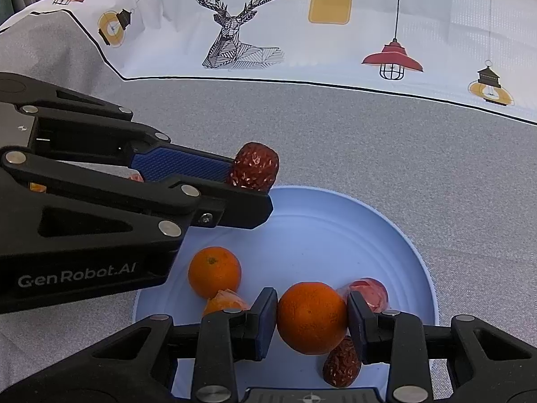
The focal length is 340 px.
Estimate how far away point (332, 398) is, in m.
0.056
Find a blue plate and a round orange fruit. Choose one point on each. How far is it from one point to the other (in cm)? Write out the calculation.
Blue plate: pixel (319, 235), depth ≈ 25.7 cm
Round orange fruit: pixel (311, 315), depth ≈ 13.3 cm
Difference across the image ≈ 2.8 cm
Depth difference = 25.7 − 13.3 = 12.4 cm
Distance = √(difference across the image² + depth difference²) = √(2.8² + 12.4²) = 12.7 cm
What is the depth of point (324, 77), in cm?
40.7
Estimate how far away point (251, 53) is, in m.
0.448
